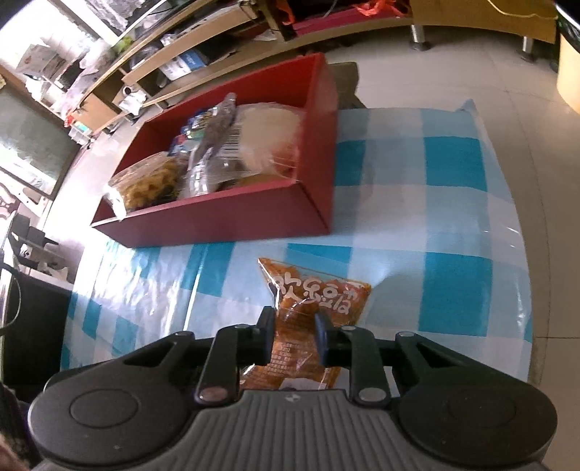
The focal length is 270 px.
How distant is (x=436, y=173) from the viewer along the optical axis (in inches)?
7.55

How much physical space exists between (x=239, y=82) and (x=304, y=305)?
268 millimetres

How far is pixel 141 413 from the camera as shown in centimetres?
4.3

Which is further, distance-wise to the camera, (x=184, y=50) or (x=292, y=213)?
(x=184, y=50)

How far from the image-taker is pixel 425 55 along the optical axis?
571mm

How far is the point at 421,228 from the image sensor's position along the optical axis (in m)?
0.183

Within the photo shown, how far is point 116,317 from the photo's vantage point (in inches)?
11.46

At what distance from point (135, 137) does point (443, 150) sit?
388 millimetres

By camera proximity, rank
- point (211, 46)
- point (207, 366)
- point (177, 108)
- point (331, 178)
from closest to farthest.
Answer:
point (207, 366), point (331, 178), point (177, 108), point (211, 46)

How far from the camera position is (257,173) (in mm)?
201

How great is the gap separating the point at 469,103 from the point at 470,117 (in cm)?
4.8

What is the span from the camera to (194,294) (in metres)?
0.249

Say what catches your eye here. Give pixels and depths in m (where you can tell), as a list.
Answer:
- red box (225, 217): 0.205 m
- yellow bin (569, 73)

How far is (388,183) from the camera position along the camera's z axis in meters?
0.207

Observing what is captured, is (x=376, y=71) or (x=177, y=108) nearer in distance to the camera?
(x=177, y=108)

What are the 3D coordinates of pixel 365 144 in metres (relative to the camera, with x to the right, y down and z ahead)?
(0.068, -0.101, 0.232)

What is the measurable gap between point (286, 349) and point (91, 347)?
0.351 meters

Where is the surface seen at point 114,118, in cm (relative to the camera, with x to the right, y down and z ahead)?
(-103.2, -77.4, 117.1)
